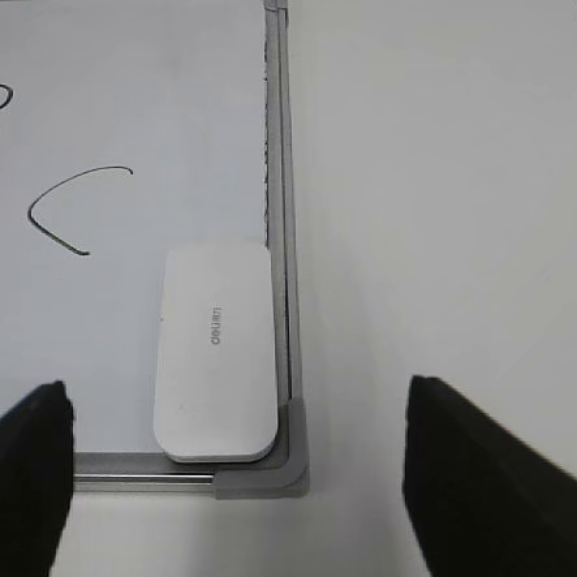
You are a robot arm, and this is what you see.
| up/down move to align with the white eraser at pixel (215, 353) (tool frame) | Down 10 cm. |
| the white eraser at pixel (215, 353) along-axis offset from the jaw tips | 19 cm. |
